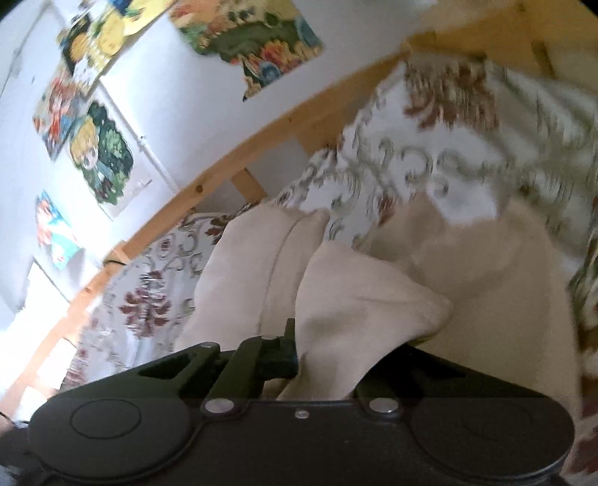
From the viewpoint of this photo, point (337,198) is 418 millimeters away.
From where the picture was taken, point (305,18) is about 479 millimeters away.
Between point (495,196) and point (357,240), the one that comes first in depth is point (495,196).
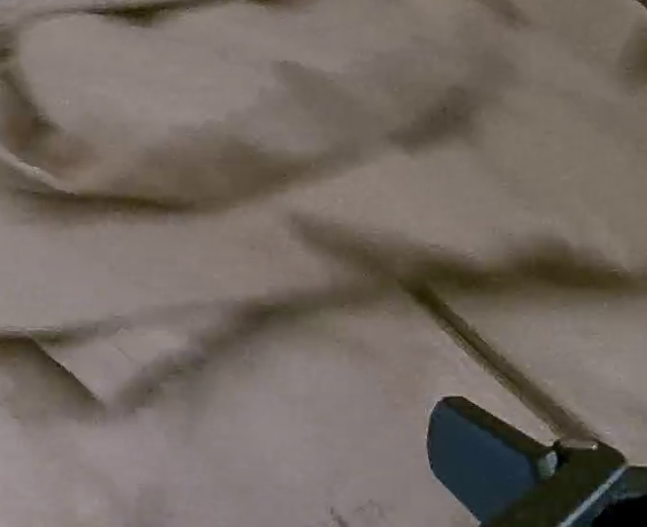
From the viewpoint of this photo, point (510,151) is 364 millimeters away.
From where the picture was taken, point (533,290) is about 294 millimeters away.
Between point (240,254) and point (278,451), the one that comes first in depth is point (278,451).
